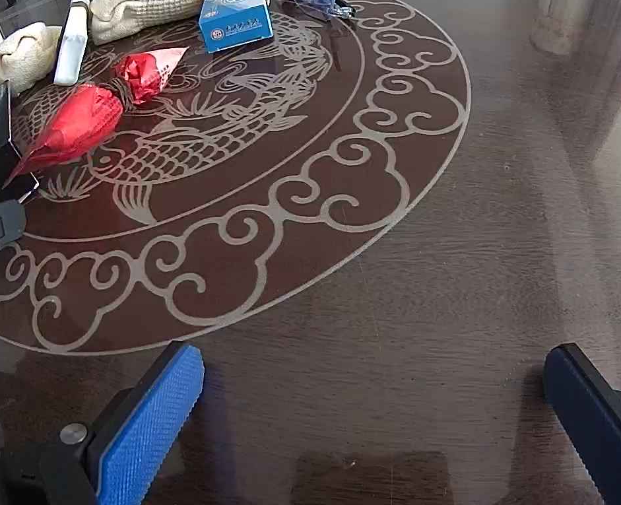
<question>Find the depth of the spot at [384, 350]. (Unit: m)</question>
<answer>Depth: 0.118 metres.</answer>
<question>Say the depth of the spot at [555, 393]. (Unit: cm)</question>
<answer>9.3 centimetres.</answer>
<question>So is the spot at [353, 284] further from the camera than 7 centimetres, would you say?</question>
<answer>Yes</answer>
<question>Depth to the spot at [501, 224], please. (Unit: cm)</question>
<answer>Roughly 13.7 centimetres.</answer>
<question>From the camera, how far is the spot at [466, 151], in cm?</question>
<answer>About 15.9 centimetres.</answer>
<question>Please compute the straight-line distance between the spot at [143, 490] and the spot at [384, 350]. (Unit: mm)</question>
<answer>Roughly 79 millimetres.</answer>
